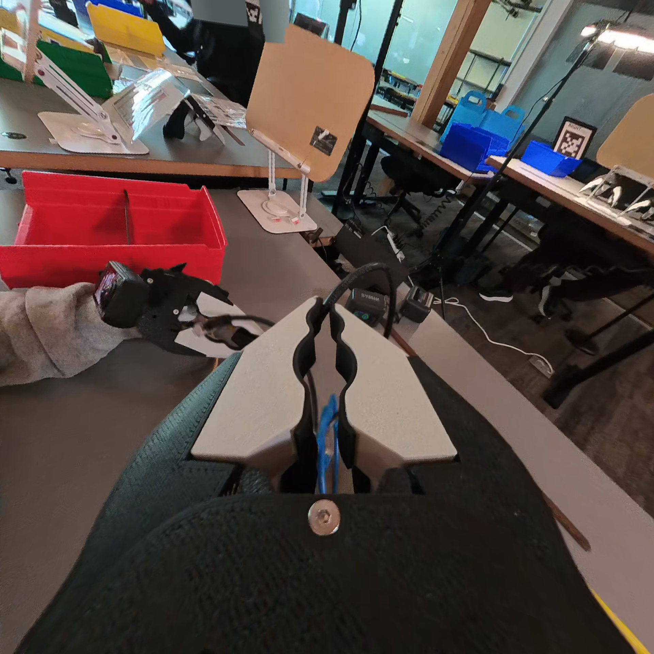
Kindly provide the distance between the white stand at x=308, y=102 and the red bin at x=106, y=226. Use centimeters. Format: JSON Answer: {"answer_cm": 50.2}
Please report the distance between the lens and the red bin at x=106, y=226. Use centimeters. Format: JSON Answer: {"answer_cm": 54.6}
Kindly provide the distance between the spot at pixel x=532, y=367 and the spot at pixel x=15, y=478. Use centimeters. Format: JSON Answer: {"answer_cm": 224.0}
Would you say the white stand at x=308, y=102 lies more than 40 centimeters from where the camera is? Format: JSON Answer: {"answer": true}
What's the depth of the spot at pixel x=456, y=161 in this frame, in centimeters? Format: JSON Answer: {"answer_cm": 165.5}
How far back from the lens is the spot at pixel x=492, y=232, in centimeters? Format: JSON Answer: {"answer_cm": 326.8}
